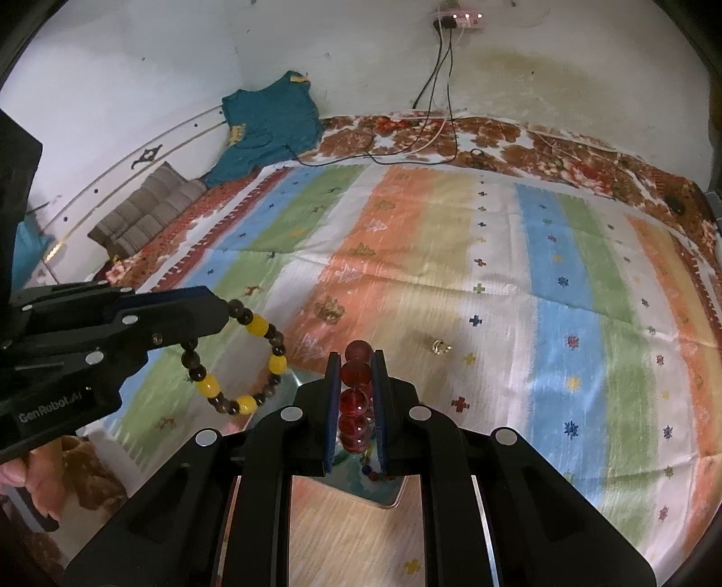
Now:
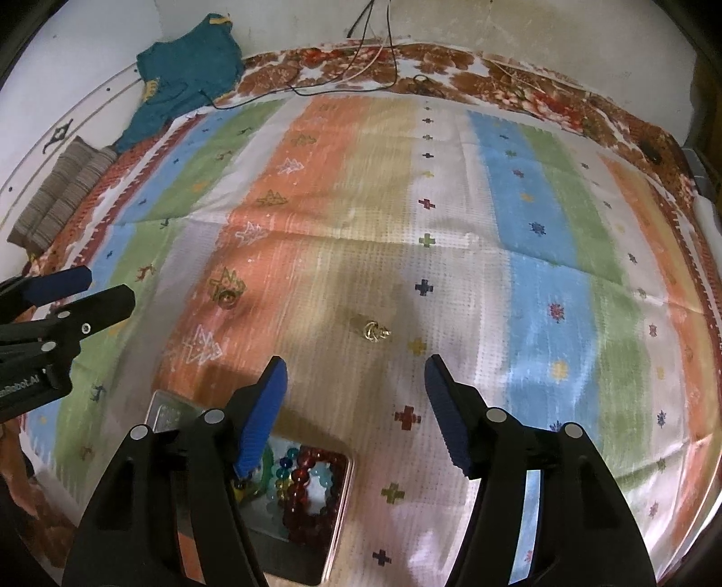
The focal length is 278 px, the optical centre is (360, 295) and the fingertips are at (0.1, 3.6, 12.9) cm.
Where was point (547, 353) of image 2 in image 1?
[563, 371]
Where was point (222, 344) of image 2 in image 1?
[325, 348]
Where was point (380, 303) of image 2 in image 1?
[445, 330]
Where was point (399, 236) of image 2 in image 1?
[459, 285]
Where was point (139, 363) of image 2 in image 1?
[247, 356]
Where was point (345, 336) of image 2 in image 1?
[419, 350]
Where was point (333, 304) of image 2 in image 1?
[411, 328]
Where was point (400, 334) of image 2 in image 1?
[457, 351]
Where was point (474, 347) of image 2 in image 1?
[509, 362]
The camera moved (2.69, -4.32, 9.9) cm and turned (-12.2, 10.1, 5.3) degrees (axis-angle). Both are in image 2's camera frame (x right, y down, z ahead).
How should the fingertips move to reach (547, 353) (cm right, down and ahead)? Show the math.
In image 1: (563, 371)
Lens distortion: too large to triangulate
Depth ≈ 20.6 cm
Right of the camera ≈ 17.0 cm
Down from the camera ≈ 5.3 cm
Offset = (right, down, depth) − fingertips = (17.0, 5.3, 20.6) − (0.1, 3.6, 12.9) = (16.9, 1.7, 7.7) cm
Is that point where the fingertips would close? no
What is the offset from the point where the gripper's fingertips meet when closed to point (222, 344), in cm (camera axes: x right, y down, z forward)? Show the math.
In image 1: (325, 348)
Lens distortion: too large to triangulate
Depth ≈ 22.8 cm
Right of the camera ≈ -12.5 cm
Down from the camera ≈ 4.5 cm
Offset = (right, down, depth) − fingertips = (-12.5, 4.5, 22.8) − (0.1, 3.6, 12.9) = (-12.6, 0.9, 9.9) cm
Is that point where the fingertips would close? no
